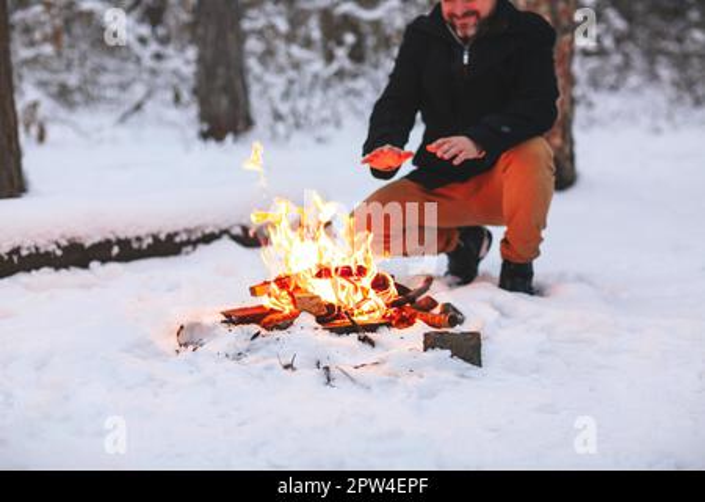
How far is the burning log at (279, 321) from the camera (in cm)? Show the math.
Edges: (260, 321), (296, 319)
Real size ≈ 14.3 cm
Size in the image = √((296 - 260)² + (321 - 319)²) = 36 px
Focal length ≈ 800 px
Depth = focal length · real size / size in the image = 800 · 14.3 / 36 = 317.8 cm
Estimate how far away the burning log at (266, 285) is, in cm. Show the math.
Edges: (249, 290), (294, 283)
Real size ≈ 19.9 cm
Size in the image = √((294 - 249)² + (290 - 283)²) = 46 px
Depth = focal length · real size / size in the image = 800 · 19.9 / 46 = 346.1 cm
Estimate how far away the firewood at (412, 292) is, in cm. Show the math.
Edges: (393, 307), (433, 277)
Real size ≈ 22.1 cm
Size in the image = √((433 - 393)² + (307 - 277)²) = 50 px
Depth = focal length · real size / size in the image = 800 · 22.1 / 50 = 353.6 cm
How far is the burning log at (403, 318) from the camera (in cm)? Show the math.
Edges: (385, 317), (416, 317)
Real size ≈ 13.0 cm
Size in the image = 416 - 385 = 31 px
Depth = focal length · real size / size in the image = 800 · 13.0 / 31 = 335.5 cm
